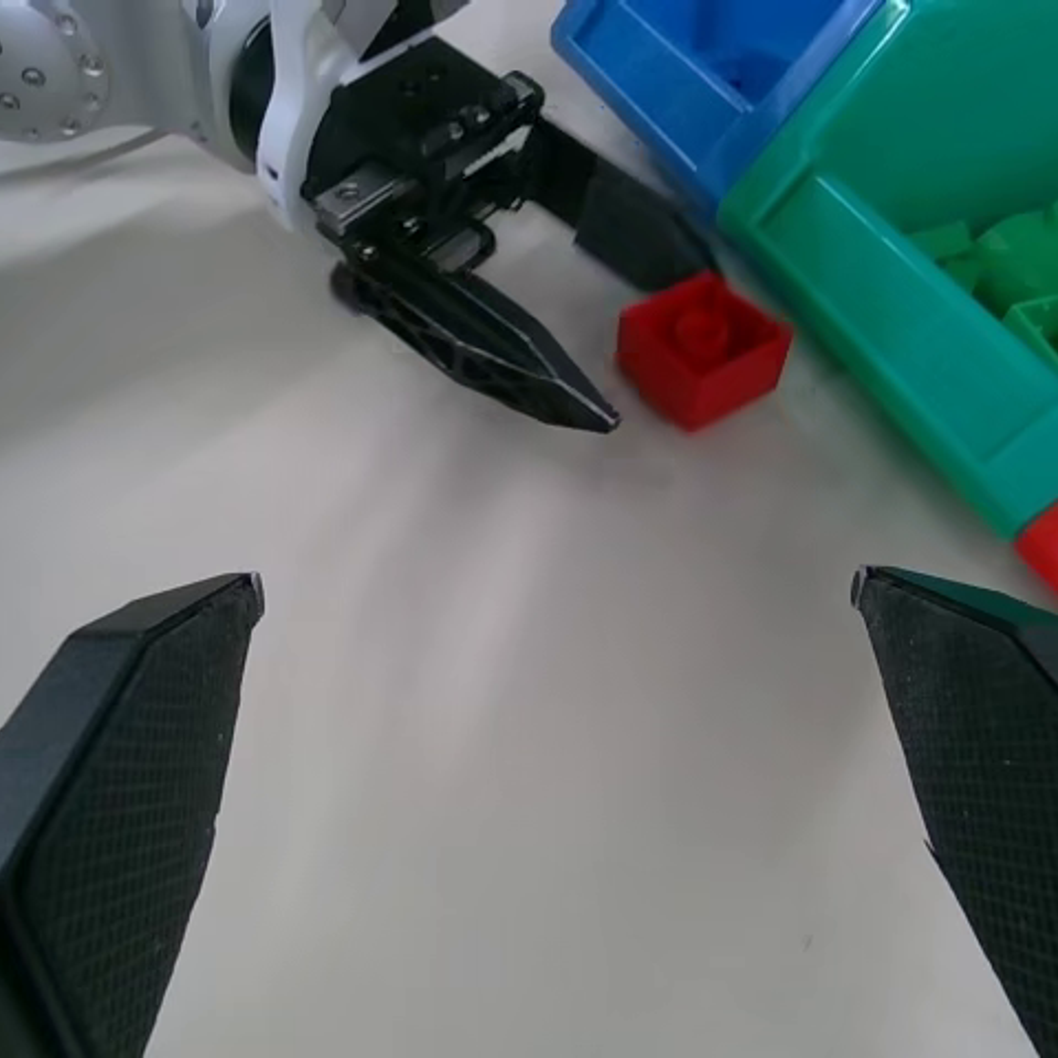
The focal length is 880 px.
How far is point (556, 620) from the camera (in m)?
0.20
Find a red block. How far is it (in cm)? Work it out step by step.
Position in the image: (702, 353)
Edges: (635, 382), (765, 317)
Size in the image = sqrt((765 - 635)**2 + (382 - 317)**2) = 145 px
True size ~ 3.7 cm
Distance from the camera = focal length * true size / size in the image = 880 * 3.7 / 145 = 22.5 cm
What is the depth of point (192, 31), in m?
0.23
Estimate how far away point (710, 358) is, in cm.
22.1
